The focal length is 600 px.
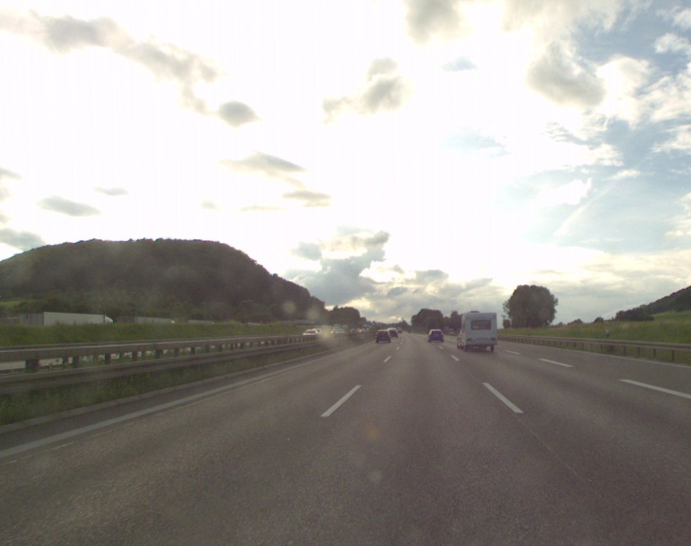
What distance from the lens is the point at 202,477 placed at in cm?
635

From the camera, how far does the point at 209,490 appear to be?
5.80m

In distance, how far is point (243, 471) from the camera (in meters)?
6.52

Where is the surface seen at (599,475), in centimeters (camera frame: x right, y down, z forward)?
(254, 199, 557)

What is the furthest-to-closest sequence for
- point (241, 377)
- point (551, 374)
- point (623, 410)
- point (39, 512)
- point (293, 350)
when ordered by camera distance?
point (293, 350) > point (241, 377) > point (551, 374) > point (623, 410) > point (39, 512)

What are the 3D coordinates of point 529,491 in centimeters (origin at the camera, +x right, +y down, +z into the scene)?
(167, 195, 513)

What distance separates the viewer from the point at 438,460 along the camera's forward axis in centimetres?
660

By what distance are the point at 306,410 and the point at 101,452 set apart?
421cm

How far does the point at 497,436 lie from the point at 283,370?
1628 cm

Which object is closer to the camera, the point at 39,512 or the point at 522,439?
the point at 39,512

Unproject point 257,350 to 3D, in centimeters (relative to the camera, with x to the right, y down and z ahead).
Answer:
(-357, 333, 2619)

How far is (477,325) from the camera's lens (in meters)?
36.3

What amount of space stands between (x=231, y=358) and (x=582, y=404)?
1532 centimetres

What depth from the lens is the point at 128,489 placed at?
6053mm

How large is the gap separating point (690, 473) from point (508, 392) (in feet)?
25.5

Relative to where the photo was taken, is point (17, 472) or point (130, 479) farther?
point (17, 472)

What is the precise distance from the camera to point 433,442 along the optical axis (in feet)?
25.2

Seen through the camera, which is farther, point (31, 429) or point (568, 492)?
point (31, 429)

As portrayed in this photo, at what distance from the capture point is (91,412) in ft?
39.8

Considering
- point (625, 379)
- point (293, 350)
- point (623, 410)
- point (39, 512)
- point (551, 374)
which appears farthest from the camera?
point (293, 350)

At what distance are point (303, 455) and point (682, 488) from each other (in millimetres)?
4189

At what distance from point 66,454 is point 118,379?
7.26 metres

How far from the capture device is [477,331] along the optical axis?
36.2m
